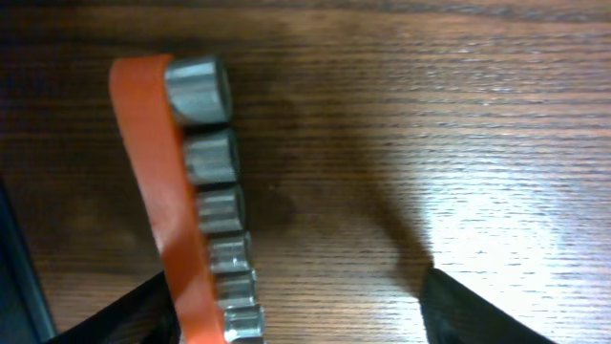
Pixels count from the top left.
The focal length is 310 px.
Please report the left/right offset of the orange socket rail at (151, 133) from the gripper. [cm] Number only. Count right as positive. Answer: -3.3
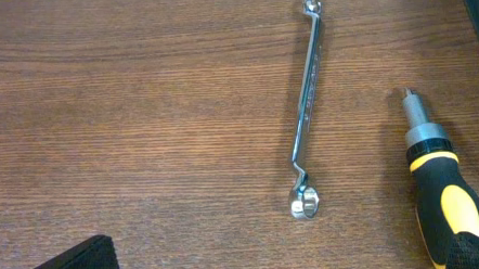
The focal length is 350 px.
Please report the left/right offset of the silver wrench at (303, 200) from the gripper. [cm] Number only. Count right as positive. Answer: 1.1
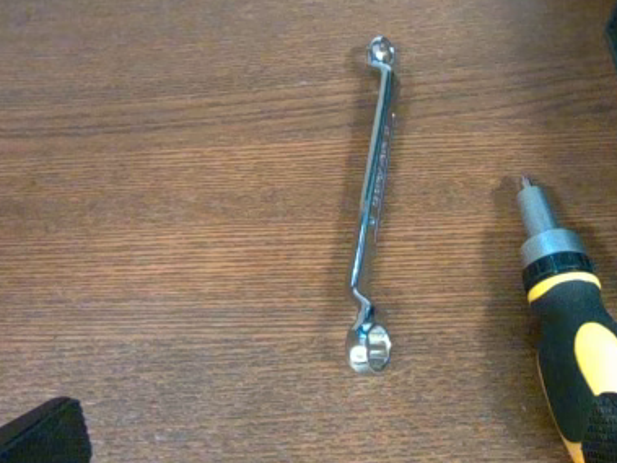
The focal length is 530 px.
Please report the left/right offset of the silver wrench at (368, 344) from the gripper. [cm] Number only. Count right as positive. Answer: 1.1
